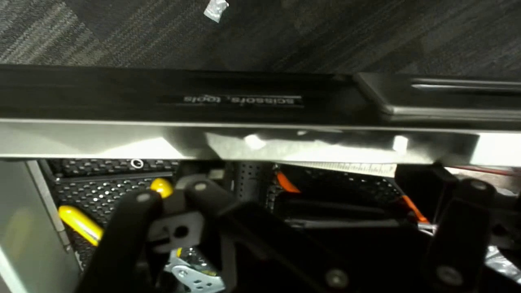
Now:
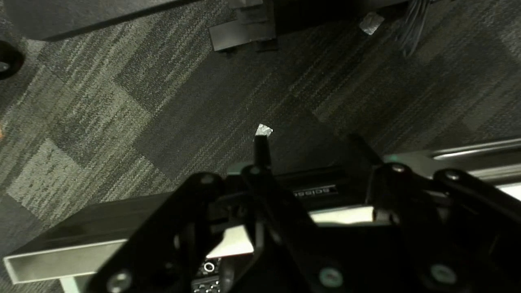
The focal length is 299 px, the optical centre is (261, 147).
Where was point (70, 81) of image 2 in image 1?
out of view
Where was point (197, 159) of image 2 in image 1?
[134, 22]
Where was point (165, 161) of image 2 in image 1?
[93, 15]
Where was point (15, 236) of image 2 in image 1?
out of view
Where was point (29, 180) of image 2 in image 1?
out of view
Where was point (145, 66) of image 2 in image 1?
out of view
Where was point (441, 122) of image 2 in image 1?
[402, 36]
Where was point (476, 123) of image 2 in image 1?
[432, 44]
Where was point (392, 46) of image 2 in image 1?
out of view
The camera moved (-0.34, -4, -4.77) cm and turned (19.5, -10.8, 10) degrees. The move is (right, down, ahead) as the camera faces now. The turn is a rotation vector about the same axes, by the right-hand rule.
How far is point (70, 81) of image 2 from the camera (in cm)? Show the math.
Match in image 1: out of view, so can't triangulate
Depth ≈ 126.5 cm
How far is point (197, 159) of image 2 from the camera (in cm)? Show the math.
Match in image 1: (134, 22)
Lens distortion: small
Without the rotation = (134, 22) rotated by (-19.5, 10.8, -10) degrees = (193, 150)
Parallax in y = 150 - 159 = -9 px, too small to triangulate
Depth ≈ 126.4 cm
